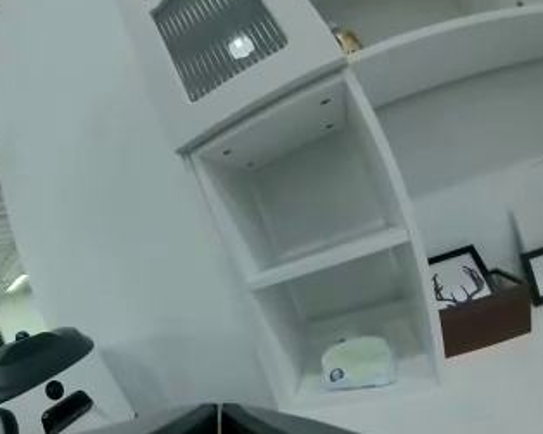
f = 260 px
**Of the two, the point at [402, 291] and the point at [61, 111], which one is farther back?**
The point at [61, 111]

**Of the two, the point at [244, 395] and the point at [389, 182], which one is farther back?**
The point at [244, 395]

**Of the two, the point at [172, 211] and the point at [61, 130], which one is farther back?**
The point at [61, 130]

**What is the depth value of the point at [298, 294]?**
Approximately 645 millimetres

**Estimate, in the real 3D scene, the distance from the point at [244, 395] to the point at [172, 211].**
Approximately 626 millimetres

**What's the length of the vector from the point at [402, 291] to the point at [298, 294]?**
Approximately 249 millimetres

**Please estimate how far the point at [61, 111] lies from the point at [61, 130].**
Approximately 89 millimetres

